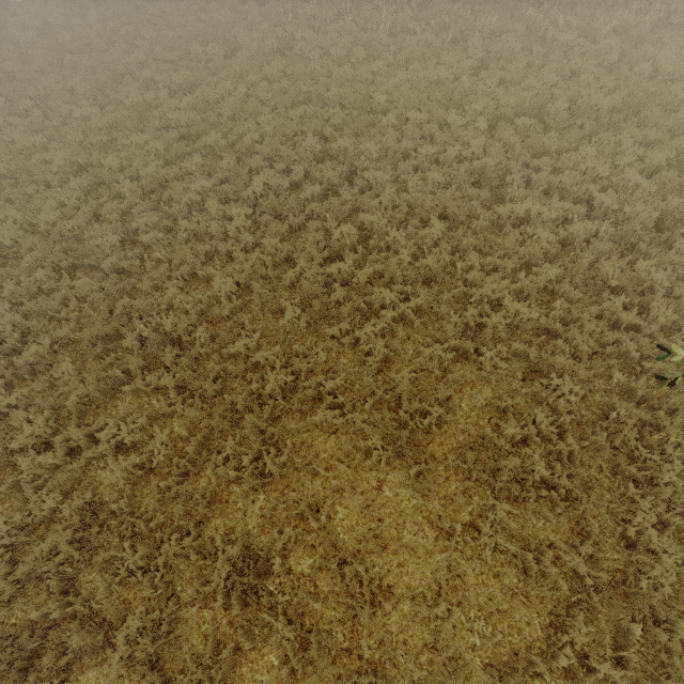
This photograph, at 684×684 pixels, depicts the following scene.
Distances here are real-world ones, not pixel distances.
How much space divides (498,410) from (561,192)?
5889 millimetres

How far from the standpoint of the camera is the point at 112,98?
1319 centimetres

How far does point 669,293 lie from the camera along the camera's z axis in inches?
266

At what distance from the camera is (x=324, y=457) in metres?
5.81

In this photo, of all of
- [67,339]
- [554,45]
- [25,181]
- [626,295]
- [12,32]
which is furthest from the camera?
[12,32]

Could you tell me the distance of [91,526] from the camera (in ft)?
18.4

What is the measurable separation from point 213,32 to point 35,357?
17.5 meters

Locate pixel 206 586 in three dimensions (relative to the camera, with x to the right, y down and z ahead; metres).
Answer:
(-1.99, 3.59, 5.02)

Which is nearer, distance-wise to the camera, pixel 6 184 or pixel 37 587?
pixel 37 587

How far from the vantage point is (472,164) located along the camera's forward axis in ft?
30.8

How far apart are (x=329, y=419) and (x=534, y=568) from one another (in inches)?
138

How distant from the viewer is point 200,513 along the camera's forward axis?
17.0ft

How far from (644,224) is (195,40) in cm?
1953

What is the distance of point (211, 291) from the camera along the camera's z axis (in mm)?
7547

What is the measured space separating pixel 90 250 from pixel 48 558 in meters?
7.00

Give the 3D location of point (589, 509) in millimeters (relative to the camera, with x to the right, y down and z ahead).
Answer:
(3335, 2254, 4609)

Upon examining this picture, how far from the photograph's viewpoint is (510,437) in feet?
18.2

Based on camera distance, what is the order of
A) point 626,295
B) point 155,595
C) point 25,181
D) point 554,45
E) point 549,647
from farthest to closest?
point 554,45, point 25,181, point 626,295, point 155,595, point 549,647

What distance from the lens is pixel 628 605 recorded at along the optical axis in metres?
4.38

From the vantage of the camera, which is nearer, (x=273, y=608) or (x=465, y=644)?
(x=465, y=644)

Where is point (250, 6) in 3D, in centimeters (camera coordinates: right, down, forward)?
(-447, -1639, 1673)

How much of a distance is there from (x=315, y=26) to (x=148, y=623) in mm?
20169

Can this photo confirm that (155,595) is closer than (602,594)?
No
